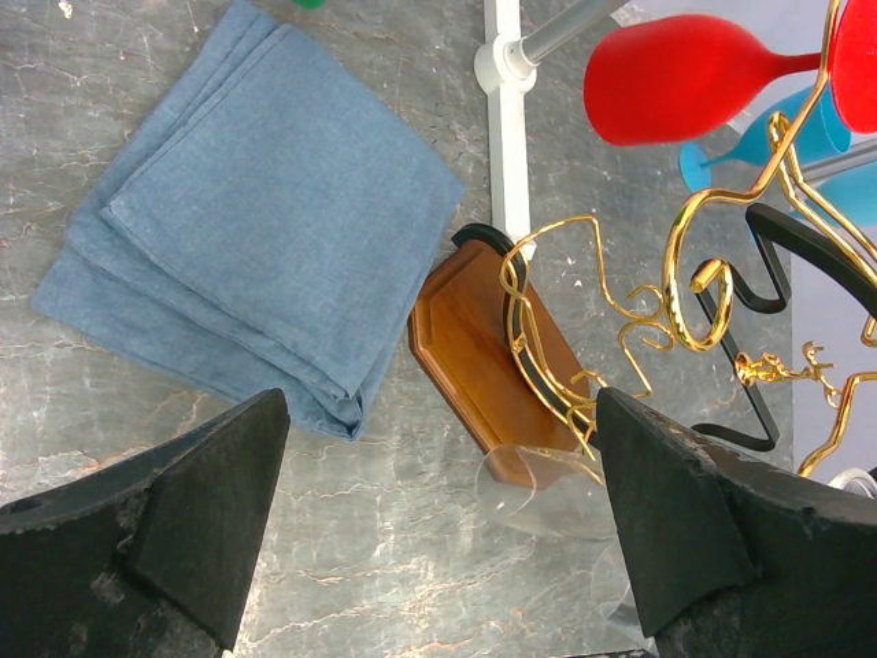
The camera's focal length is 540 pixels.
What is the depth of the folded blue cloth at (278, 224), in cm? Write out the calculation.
Actual size ≈ 20.5 cm
Edges: (125, 148), (416, 294)
Apparent size = √((416 − 125)² + (294 − 148)²) = 326 px
Depth = focal length × actual size / apparent size = 540 × 20.5 / 326 = 34.0 cm
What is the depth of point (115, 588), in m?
0.072
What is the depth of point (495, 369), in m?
0.447
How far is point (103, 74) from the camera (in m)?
0.316
